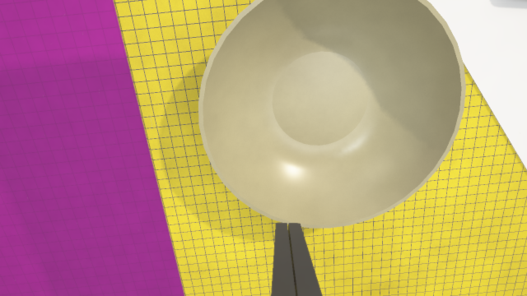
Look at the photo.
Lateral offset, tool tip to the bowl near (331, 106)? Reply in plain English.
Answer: The left-right offset of the bowl with respect to the end effector is 1.7 inches to the right.
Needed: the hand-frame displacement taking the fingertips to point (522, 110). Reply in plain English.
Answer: Reaching point (522, 110) means the fingers travel 8.1 inches to the right, 0.6 inches up and 6.2 inches forward.
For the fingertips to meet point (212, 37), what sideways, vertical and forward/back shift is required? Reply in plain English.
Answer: Relative to the jaws and in their own frame, point (212, 37) is 1.9 inches to the left, 2.9 inches up and 5.7 inches forward.
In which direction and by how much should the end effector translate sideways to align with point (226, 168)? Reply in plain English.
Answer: Lining my fingers up with point (226, 168) takes a sideways move of 1.5 inches to the left.
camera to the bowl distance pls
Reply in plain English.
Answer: The distance between the lens and the bowl is 11.1 inches.
